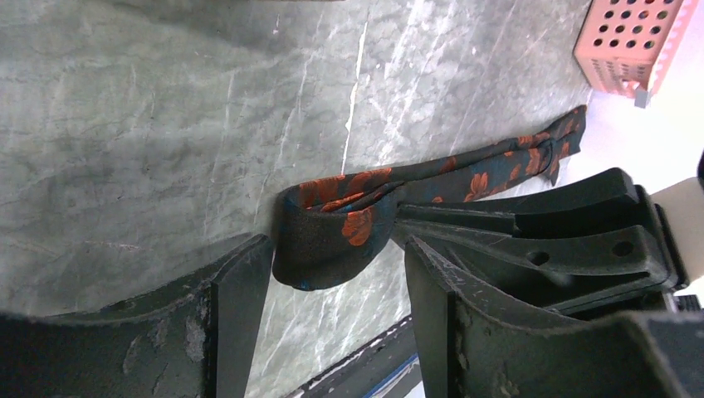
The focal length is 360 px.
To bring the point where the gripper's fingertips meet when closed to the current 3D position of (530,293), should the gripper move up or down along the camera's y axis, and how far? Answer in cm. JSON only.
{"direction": "down", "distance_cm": 3.1}

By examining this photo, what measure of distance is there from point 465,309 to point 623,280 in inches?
4.68

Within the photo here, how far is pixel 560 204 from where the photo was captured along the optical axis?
18.4cm

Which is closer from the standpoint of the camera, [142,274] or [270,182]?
[142,274]

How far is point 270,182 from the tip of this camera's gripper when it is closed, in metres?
0.040

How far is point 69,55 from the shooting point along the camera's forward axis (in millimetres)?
93

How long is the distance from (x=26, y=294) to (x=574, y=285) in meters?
0.210

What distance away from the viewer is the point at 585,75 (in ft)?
1.609

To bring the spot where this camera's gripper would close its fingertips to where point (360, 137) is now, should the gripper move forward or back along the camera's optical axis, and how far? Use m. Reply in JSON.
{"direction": "forward", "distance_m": 0.041}

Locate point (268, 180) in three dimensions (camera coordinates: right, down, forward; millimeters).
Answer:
(-36, -9, 156)

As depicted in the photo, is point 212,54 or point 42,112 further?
point 212,54

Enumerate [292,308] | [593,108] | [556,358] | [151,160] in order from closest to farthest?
[556,358] → [151,160] → [292,308] → [593,108]

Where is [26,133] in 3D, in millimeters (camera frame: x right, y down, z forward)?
(-85, -18, 92)

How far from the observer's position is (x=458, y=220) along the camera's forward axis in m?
0.203

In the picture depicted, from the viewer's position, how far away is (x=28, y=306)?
0.106 m

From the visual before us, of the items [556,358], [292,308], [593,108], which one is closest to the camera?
[556,358]

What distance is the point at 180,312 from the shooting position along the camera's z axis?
0.239 ft

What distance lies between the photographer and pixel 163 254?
13.2 cm

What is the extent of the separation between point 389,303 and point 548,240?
0.477 ft

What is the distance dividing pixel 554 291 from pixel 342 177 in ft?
0.393

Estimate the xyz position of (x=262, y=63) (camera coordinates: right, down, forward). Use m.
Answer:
(-0.033, -0.052, 0.135)

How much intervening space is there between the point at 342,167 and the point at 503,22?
0.601 feet

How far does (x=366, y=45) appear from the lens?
171 millimetres

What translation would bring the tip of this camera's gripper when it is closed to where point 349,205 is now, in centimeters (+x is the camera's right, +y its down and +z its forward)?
(0.6, -1.5, 3.3)

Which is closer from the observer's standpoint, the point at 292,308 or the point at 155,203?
the point at 155,203

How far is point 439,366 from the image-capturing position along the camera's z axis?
89 millimetres

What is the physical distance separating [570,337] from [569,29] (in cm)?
45.0
